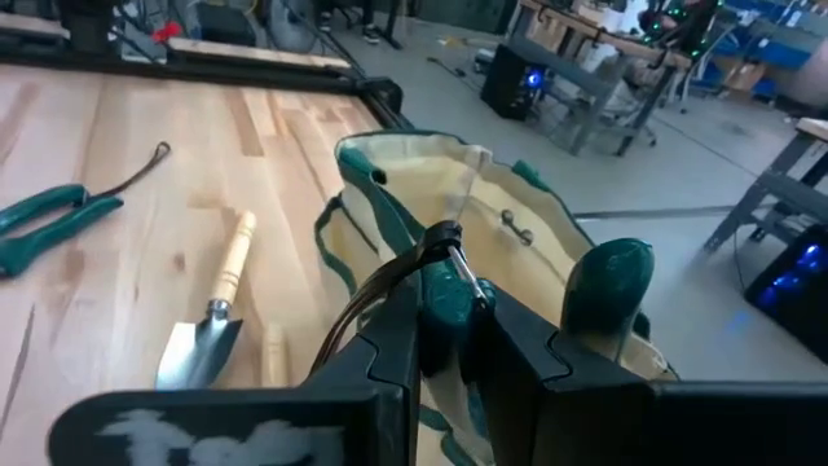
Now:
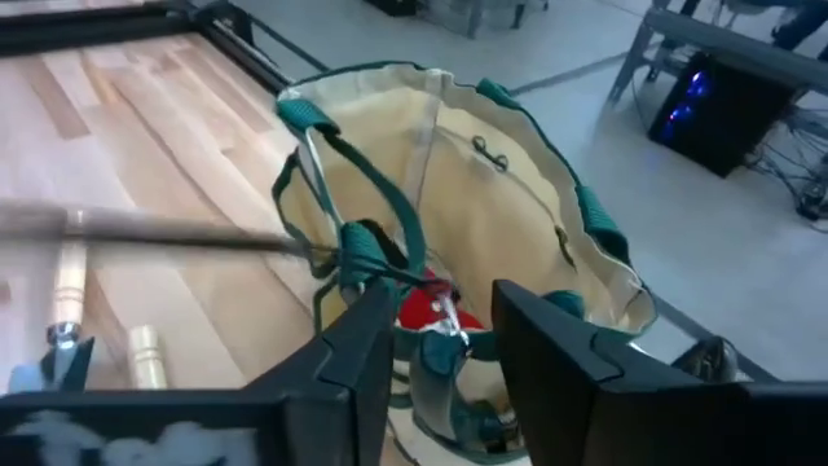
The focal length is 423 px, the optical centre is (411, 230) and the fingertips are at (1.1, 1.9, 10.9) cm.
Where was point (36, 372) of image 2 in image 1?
[193, 333]
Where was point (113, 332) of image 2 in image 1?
[253, 321]
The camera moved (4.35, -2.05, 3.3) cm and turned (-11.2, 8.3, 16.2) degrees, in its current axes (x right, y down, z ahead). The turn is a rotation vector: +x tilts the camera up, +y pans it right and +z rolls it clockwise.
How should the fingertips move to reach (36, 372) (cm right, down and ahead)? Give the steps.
Match in image 1: (193, 333)
Lens distortion: small
Without the rotation = (193, 333) rotated by (11.2, -8.3, -16.2) degrees = (150, 321)
Parallax in x = 150 - 36 = 114 px
Pixels from centre = 150 - 411 = -261 px
Depth = (focal length * move right - pixels from centre * move ahead) / parallax = (423 * 4.35 - (-261) * 3.3) / 114 = (1840.05 - (-861.3)) / 114 = 2701.35 / 114 = 23.7 cm
Right of the camera ≈ -21.3 cm
Down from the camera ≈ 8.1 cm
From the fingertips = (right, down, depth) - fingertips = (-21.3, 8.1, 23.7) - (1.1, 1.9, 10.9) = (-22.4, 6.2, 12.8) cm
Between the fingers? no
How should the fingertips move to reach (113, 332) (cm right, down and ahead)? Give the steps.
Match in image 1: (253, 321)
Lens distortion: small
Without the rotation = (253, 321) rotated by (11.2, -8.3, -16.2) degrees = (208, 291)
Parallax in x = 208 - 113 = 95 px
Pixels from centre = 208 - 411 = -203 px
Depth = (focal length * move right - pixels from centre * move ahead) / parallax = (423 * 4.35 - (-203) * 3.3) / 95 = (1840.05 - (-669.9)) / 95 = 2509.95 / 95 = 26.4 cm
Right of the camera ≈ -18.9 cm
Down from the camera ≈ 6.5 cm
From the fingertips = (right, down, depth) - fingertips = (-18.9, 6.5, 26.4) - (1.1, 1.9, 10.9) = (-20.0, 4.6, 15.5) cm
Between the fingers? no
